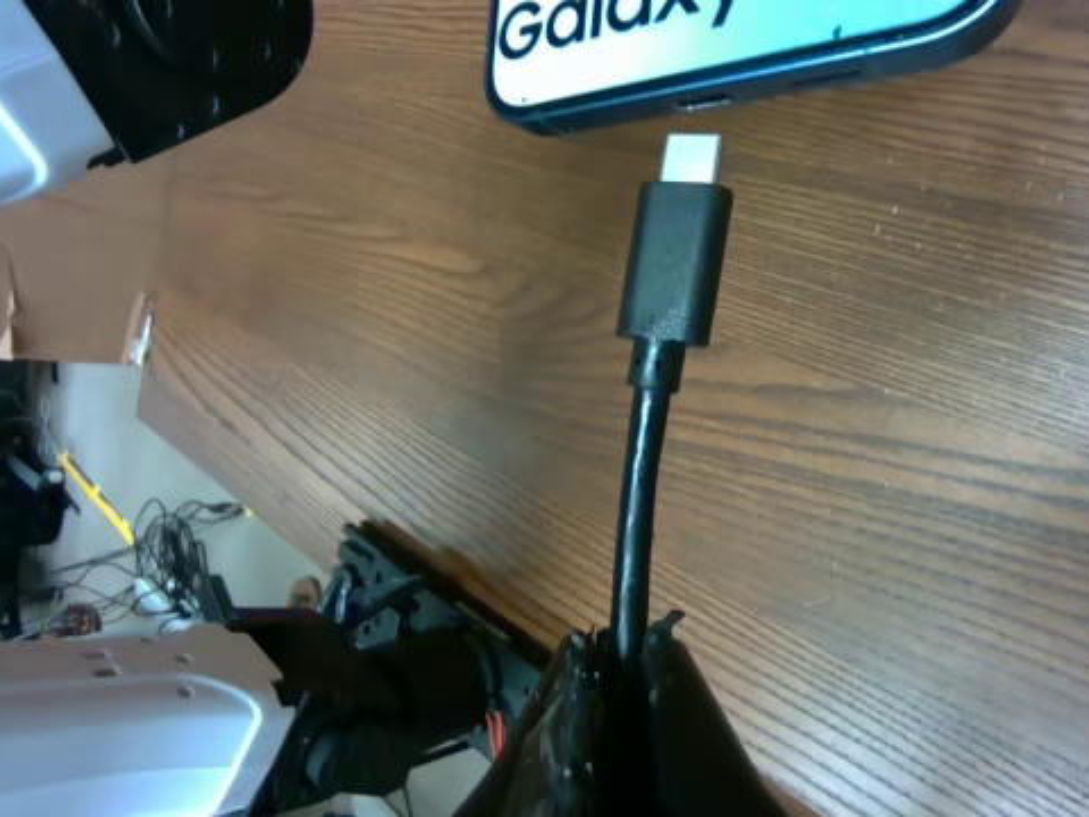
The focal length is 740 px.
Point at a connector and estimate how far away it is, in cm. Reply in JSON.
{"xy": [679, 228], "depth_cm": 9.5}
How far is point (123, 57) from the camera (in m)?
0.173
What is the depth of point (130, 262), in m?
0.739
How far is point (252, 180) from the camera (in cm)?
63.9
